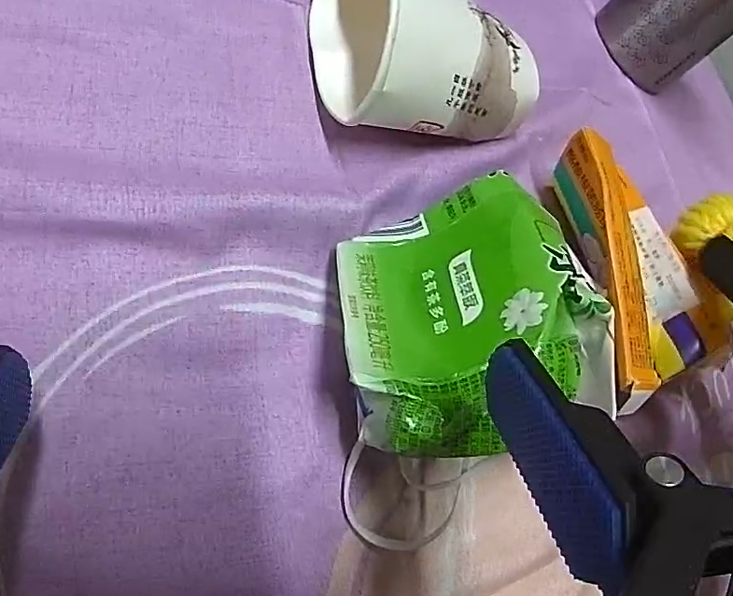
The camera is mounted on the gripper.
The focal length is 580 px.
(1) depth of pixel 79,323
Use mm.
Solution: 135
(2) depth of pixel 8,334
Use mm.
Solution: 124
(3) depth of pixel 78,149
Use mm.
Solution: 146
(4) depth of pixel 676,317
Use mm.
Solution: 211
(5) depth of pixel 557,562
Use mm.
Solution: 188
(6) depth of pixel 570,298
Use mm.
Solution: 146
